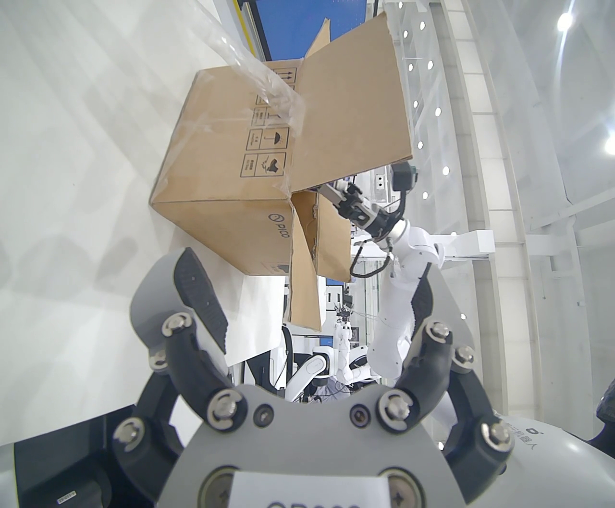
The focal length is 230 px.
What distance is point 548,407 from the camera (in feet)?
17.342

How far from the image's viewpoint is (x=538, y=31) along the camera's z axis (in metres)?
4.551

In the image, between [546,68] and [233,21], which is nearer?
[233,21]

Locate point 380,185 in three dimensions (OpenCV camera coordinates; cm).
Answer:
(247.4, -249.8, 843.6)

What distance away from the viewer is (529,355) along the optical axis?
5.964 metres

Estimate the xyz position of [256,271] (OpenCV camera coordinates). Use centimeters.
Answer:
(-12.1, 3.8, 49.6)

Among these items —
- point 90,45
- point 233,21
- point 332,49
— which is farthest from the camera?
point 233,21

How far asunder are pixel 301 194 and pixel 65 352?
1.671ft

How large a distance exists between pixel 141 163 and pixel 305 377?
2.090 meters

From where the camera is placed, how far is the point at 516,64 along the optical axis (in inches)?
214.04

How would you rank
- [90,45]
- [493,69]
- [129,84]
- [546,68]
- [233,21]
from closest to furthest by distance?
[90,45] < [129,84] < [233,21] < [546,68] < [493,69]

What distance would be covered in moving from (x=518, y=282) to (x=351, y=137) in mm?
8616

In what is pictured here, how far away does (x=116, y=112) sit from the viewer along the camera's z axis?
0.691 ft

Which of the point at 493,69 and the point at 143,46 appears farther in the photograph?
the point at 493,69

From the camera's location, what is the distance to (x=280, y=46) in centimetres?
211.3

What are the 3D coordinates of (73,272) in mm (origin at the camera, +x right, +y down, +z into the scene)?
(-195, 15, 176)

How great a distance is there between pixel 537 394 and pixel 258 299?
8861 mm

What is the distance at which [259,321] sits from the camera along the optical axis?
624 mm

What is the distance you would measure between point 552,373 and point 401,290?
8395 mm

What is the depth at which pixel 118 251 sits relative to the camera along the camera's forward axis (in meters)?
0.218

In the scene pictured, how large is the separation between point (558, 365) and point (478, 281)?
2994 millimetres

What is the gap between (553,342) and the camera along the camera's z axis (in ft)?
18.331
